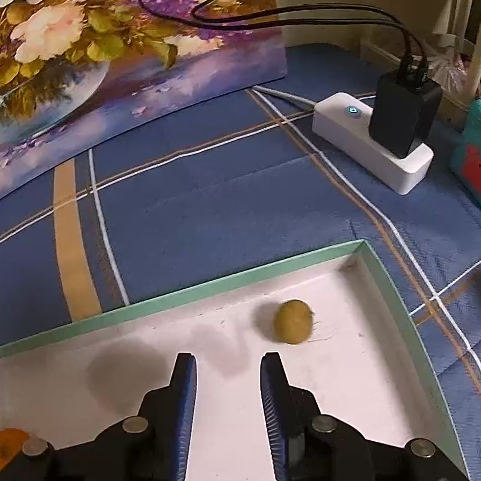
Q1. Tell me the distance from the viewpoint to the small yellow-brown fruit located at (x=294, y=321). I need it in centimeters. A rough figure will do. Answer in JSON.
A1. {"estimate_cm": 19}

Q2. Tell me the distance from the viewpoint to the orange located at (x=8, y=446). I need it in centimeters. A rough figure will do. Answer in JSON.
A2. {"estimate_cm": 16}

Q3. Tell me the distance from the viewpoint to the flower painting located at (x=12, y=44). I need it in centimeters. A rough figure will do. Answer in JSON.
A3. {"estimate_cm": 21}

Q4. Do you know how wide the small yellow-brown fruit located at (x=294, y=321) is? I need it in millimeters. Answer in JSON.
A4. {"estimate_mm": 25}

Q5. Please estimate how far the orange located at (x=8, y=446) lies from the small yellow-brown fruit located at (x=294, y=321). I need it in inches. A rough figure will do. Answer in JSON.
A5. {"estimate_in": 8}

